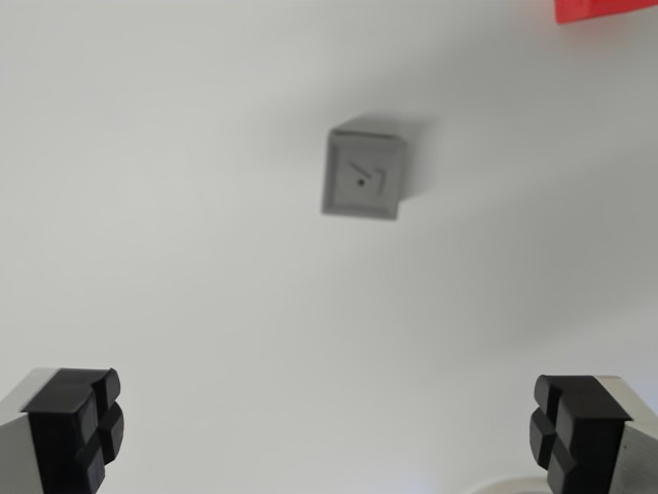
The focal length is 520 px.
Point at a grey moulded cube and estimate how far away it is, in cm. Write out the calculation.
Pixel: (364, 162)
Opposite edges: (326, 171), (402, 178)
Size in the image = √((402 − 326)² + (178 − 171)²) = 76 px
Physical size ≈ 5.2 cm
Distance = focal length × physical size / size in the image = 520 × 5.2 / 76 = 35.6 cm
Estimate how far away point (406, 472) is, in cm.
48.5
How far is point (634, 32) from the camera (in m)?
0.375
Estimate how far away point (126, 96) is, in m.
0.392
